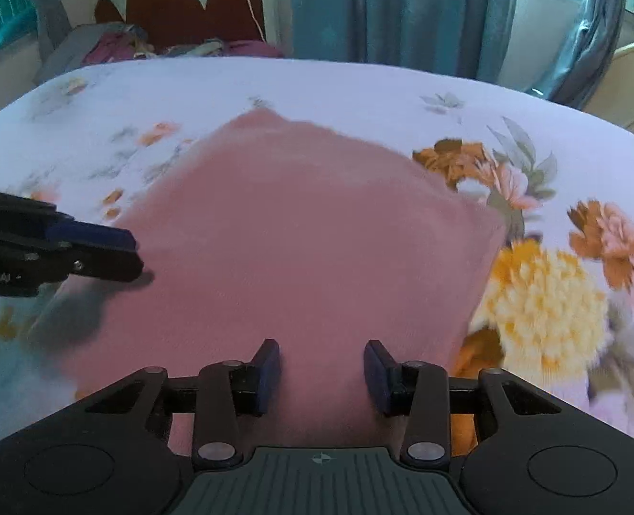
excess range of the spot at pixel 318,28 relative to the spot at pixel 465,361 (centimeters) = 101
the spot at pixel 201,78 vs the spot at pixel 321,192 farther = spot at pixel 201,78
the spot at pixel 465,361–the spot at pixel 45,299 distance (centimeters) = 27
